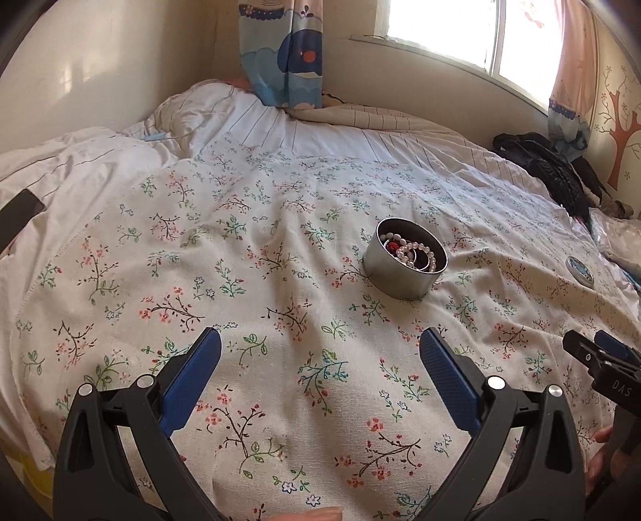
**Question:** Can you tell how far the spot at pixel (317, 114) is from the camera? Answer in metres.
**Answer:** 0.832 m

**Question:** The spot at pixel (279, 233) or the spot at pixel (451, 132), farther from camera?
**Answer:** the spot at pixel (451, 132)

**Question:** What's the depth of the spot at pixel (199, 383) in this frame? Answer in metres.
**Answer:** 0.082 m

